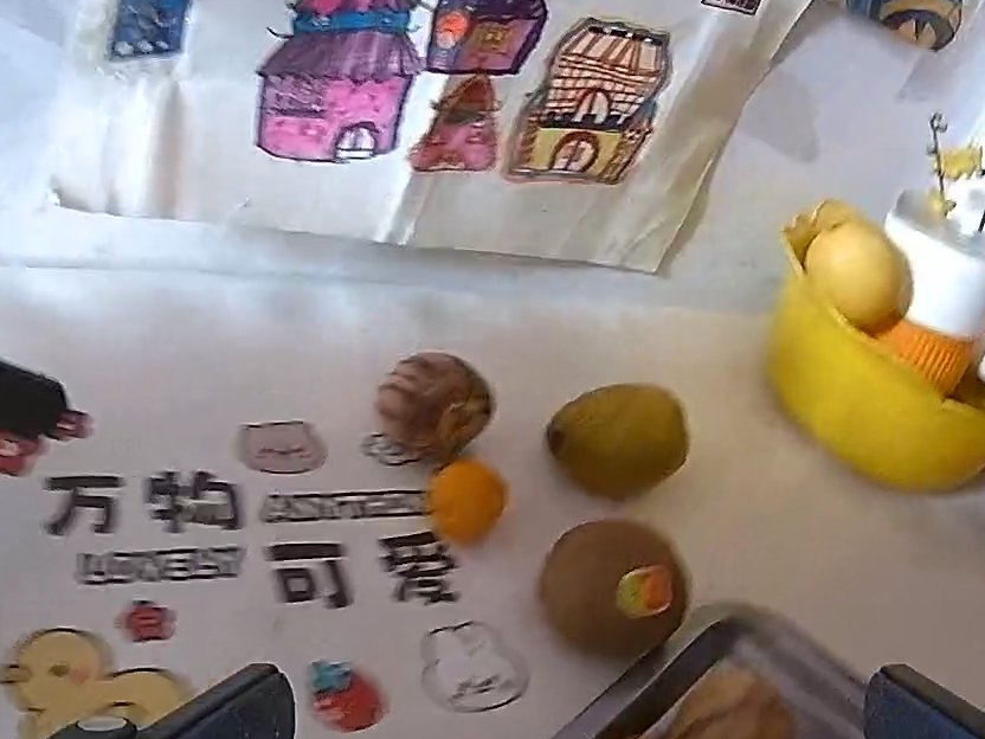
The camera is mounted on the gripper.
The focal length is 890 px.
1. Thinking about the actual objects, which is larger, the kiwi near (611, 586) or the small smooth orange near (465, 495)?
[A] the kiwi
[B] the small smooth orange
A
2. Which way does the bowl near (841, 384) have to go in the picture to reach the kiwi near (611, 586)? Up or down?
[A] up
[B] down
B
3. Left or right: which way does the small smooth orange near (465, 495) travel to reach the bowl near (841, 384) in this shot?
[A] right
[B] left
A
